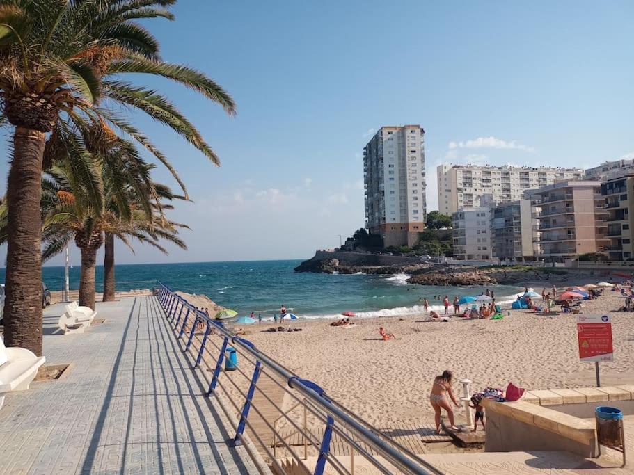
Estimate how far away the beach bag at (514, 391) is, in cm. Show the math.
Opposite edges: (515, 384), (506, 401)
Actual span ~ 29.8 cm
Span in the image = sqrt((515 - 506)**2 + (401 - 384)**2) = 19 px
Focal length ~ 420 px
Distance from the camera = focal length * actual span / span in the image = 420 * 29.8 / 19 = 658.7 cm
